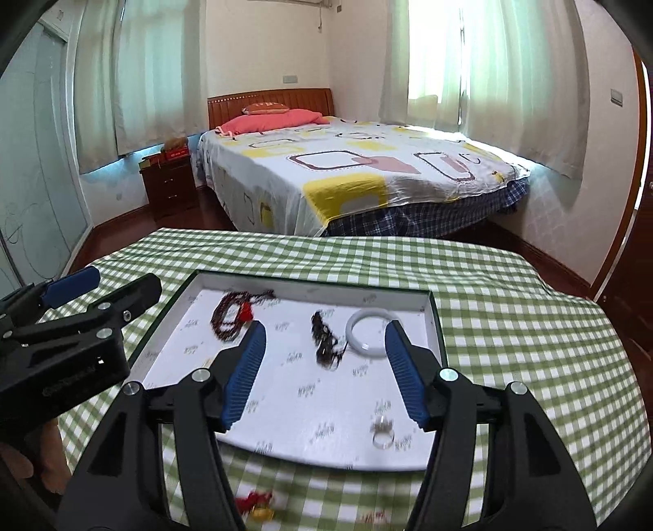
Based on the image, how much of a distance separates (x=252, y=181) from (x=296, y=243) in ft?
1.293

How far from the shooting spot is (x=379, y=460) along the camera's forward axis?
164 millimetres

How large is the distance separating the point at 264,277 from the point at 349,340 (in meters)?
0.138

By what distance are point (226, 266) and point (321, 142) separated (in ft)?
2.624

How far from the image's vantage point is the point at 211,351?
261 mm

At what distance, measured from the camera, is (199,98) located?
5.461ft

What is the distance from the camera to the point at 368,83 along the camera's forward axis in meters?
1.899

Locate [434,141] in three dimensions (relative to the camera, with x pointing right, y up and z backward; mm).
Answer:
(614, 691, -1213)

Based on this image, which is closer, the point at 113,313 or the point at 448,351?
the point at 113,313

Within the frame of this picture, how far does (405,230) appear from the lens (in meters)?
0.671

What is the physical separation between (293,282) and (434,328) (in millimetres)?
180

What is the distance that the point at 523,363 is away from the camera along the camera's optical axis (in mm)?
224

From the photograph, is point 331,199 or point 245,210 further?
point 245,210

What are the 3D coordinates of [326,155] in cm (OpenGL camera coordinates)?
(0.1, 35.0, -76.6)

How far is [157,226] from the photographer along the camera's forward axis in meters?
1.704

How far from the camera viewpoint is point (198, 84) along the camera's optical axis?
1.586 metres

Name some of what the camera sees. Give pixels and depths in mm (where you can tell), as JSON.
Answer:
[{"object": "dark tangled chain", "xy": [325, 340]}, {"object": "blurred red-and-gold trinket", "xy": [256, 503]}, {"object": "clear silvery ring", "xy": [383, 434]}, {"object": "green-and-white checked tablecloth", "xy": [510, 326], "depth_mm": 273}, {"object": "white smooth stone bangle", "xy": [368, 333]}, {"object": "shallow white-lined rectangular tray", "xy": [433, 322], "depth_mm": 265}]

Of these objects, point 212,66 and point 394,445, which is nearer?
point 394,445
